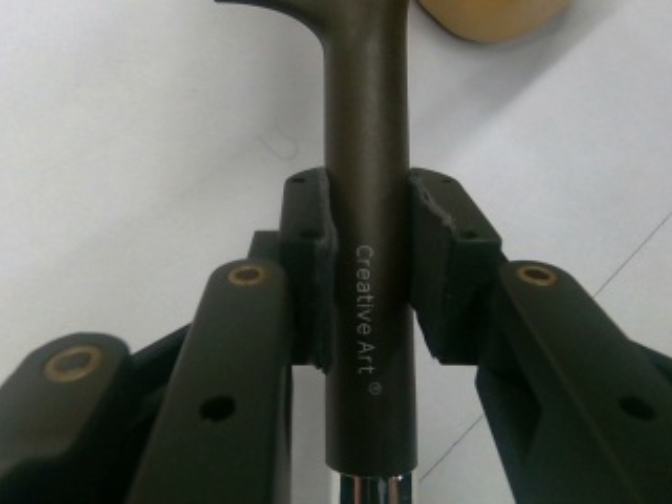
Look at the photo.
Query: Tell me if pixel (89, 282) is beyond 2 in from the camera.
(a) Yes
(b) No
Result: (a) Yes
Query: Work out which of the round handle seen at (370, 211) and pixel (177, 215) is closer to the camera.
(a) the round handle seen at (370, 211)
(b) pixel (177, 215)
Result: (a) the round handle seen at (370, 211)
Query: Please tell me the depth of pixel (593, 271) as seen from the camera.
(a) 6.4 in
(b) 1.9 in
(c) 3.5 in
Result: (a) 6.4 in
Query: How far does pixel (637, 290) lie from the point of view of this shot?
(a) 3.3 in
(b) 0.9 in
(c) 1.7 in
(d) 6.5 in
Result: (d) 6.5 in
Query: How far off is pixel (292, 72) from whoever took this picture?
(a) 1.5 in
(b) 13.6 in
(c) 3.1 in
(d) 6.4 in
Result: (d) 6.4 in
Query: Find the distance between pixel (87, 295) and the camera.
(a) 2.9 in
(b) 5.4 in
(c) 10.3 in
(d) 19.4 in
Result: (b) 5.4 in
